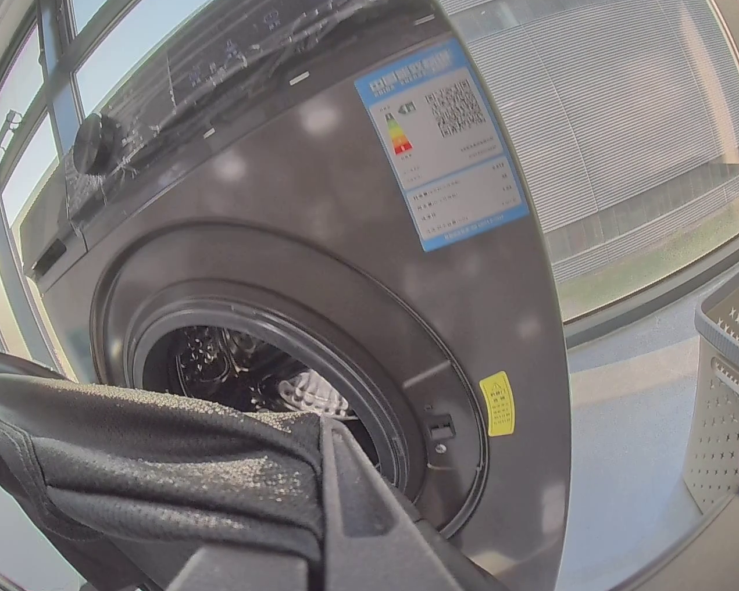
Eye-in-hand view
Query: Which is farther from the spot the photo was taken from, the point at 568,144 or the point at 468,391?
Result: the point at 568,144
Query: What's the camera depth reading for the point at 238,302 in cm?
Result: 22.4cm
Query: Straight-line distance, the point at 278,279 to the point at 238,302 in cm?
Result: 4.2cm
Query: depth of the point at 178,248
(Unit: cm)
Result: 21.7cm
